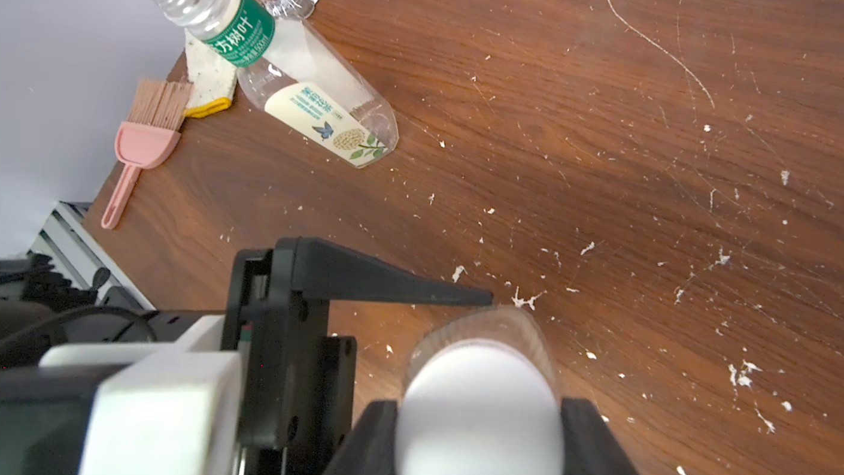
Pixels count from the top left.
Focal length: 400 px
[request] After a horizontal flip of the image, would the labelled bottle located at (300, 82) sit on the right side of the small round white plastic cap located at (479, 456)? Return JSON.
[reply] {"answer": "yes"}
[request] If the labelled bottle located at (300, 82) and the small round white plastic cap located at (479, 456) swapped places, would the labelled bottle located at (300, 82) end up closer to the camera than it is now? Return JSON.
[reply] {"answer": "yes"}
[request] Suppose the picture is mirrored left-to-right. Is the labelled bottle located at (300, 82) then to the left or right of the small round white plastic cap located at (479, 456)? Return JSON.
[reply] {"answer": "right"}
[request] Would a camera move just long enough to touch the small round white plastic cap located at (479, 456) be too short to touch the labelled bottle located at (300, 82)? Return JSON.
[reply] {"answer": "yes"}
